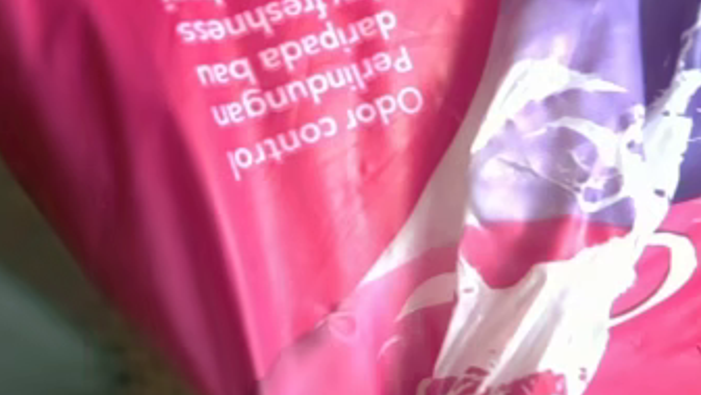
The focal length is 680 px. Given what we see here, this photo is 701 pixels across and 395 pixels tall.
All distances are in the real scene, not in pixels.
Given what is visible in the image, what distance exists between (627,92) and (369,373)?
0.152 ft

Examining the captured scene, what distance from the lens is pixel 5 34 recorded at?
7.9cm

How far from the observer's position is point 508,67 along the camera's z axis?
0.269 ft

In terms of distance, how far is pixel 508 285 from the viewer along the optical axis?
7.8 cm

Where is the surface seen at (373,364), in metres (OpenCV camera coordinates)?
(0.003, 0.019, 0.077)

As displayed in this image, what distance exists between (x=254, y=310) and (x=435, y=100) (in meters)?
0.033

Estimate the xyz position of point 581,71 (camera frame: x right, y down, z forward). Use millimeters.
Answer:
(28, -15, 82)

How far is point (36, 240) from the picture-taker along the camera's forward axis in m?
0.474

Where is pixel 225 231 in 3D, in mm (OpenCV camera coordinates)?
(-14, 4, 77)

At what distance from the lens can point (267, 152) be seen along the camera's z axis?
0.078m

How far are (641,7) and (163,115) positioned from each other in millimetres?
61

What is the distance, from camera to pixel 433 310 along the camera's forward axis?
7.8 cm

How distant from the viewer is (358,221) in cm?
7.9

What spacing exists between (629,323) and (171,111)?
7.4 centimetres

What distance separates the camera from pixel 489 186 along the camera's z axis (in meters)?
0.080

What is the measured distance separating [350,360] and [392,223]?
0.016 m

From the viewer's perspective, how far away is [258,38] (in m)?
0.080

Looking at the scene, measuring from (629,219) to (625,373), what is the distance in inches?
1.36
